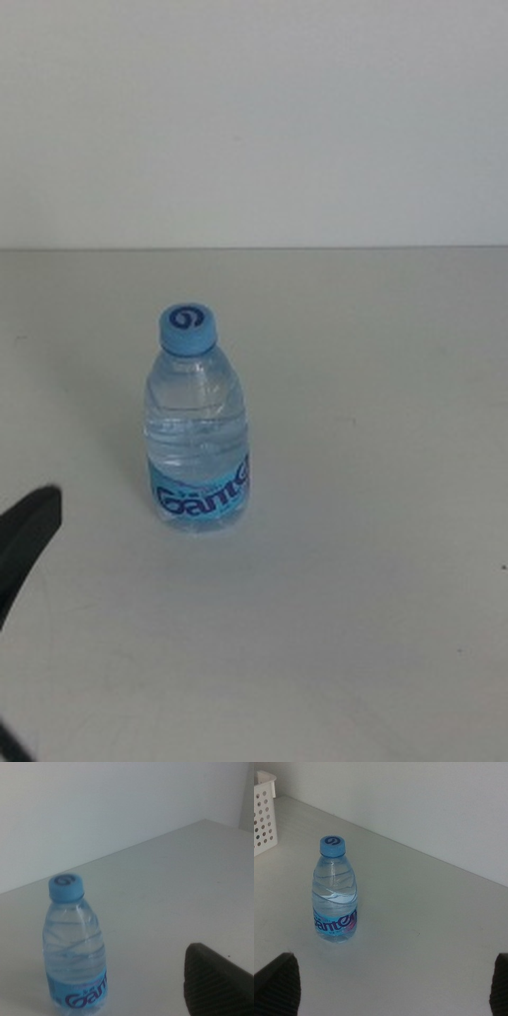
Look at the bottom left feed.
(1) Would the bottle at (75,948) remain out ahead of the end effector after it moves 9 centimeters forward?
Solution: Yes
